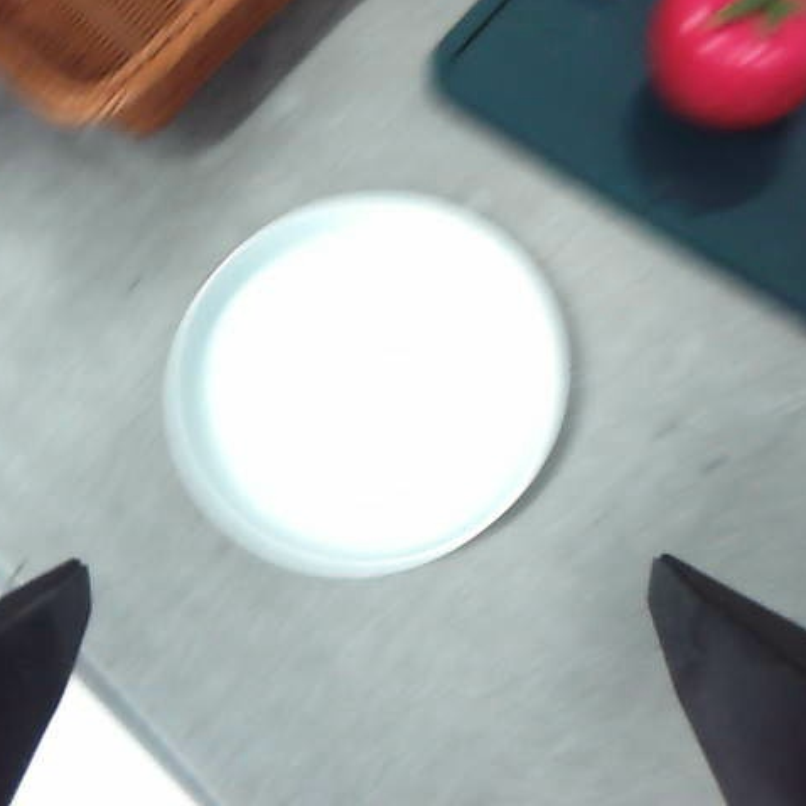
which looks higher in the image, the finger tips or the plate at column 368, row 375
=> The plate at column 368, row 375.
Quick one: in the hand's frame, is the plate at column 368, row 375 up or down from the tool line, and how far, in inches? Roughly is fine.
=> down: 2
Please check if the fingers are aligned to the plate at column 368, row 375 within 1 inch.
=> No.
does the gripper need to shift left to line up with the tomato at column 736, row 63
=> No.
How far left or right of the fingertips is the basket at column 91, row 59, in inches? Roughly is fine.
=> left: 6
